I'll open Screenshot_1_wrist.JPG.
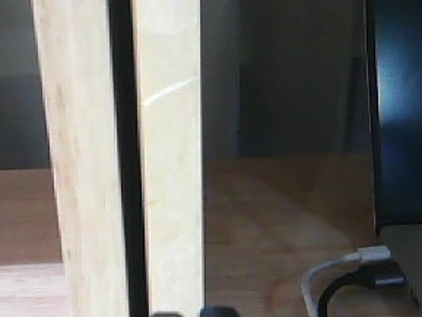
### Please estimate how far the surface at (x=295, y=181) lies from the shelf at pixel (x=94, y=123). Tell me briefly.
Somewhere around 0.326 metres.

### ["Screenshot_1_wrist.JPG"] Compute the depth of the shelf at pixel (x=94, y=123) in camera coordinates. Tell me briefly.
Somewhere near 0.194 metres.

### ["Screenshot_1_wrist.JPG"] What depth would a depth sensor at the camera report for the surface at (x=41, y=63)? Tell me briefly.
Depth: 0.182 metres.

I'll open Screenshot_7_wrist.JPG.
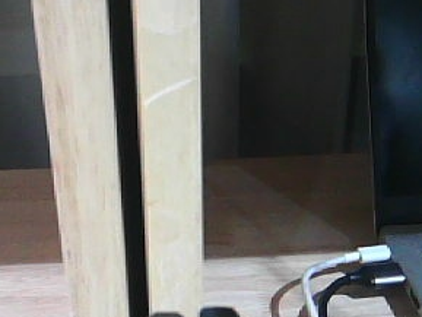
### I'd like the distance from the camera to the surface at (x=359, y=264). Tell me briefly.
Its depth is about 0.412 metres.

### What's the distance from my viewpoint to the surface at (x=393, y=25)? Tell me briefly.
Around 0.423 metres.

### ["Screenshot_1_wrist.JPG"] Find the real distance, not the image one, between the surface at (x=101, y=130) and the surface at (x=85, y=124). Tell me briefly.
Close to 0.005 metres.

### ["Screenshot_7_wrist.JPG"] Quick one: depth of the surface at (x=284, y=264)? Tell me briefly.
Its depth is about 0.416 metres.

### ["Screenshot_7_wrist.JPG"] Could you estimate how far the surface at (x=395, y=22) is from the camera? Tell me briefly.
0.423 metres.

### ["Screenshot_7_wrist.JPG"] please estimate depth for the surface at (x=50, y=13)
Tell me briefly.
About 0.176 metres.

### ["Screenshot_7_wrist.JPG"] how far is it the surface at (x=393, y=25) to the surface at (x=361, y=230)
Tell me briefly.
It comes to 0.125 metres.

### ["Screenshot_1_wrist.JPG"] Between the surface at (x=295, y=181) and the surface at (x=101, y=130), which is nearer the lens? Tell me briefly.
That would be the surface at (x=101, y=130).

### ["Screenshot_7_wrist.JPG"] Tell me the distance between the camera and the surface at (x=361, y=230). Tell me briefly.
Maybe 0.449 metres.

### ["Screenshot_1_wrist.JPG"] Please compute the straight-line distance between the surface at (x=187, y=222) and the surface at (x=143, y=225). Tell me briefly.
0.014 metres or so.

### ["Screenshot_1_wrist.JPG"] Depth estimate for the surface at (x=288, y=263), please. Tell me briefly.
Approximately 0.418 metres.

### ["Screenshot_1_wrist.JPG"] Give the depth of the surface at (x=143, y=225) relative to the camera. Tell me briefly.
Somewhere near 0.219 metres.

